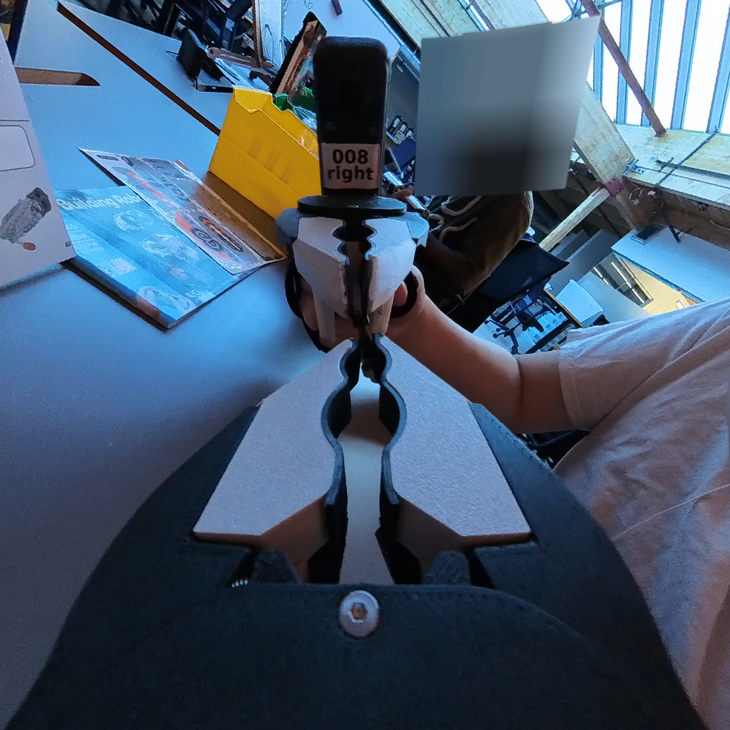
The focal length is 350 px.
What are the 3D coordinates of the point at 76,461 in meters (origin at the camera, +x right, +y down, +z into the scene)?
(-0.127, 0.043, 0.154)

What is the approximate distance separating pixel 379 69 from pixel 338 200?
0.239 ft

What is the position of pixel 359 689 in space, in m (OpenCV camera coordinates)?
(-0.001, 0.040, 0.042)

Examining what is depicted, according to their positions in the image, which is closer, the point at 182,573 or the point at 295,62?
the point at 182,573

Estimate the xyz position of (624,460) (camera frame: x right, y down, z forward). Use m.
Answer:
(0.245, 0.091, 0.322)

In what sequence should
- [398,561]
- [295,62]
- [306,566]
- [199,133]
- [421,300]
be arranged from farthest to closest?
1. [295,62]
2. [199,133]
3. [421,300]
4. [398,561]
5. [306,566]

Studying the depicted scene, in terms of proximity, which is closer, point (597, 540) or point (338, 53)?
point (597, 540)

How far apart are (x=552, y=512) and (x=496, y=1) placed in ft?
22.711

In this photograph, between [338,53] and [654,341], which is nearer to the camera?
[338,53]

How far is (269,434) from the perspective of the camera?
87mm

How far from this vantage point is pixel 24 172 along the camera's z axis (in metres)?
0.185

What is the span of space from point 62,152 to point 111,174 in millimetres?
34

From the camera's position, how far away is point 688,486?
277 millimetres

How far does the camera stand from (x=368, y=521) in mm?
239

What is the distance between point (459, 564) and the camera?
2.29 inches

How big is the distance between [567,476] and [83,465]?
1.397ft

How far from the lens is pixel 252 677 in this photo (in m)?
0.044

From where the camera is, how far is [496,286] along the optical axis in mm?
1323

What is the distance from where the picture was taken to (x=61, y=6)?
1.831ft

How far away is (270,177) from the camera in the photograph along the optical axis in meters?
0.472

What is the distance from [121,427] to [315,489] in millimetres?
153

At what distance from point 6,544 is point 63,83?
51.6 centimetres

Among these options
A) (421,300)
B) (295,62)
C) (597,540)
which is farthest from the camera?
(295,62)
